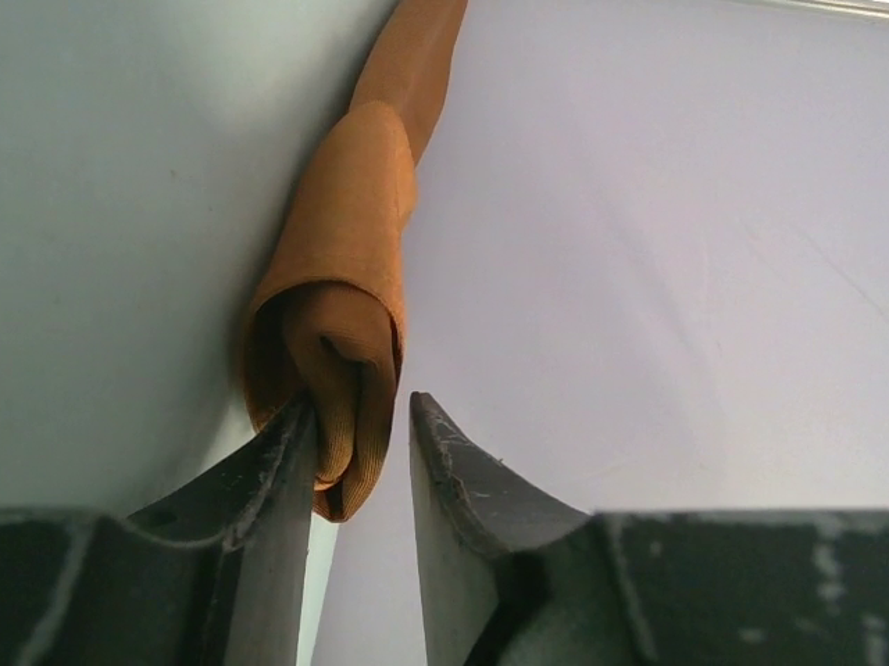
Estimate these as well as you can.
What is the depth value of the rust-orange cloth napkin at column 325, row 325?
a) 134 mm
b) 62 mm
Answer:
a
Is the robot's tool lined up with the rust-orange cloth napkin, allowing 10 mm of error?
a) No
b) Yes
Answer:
a
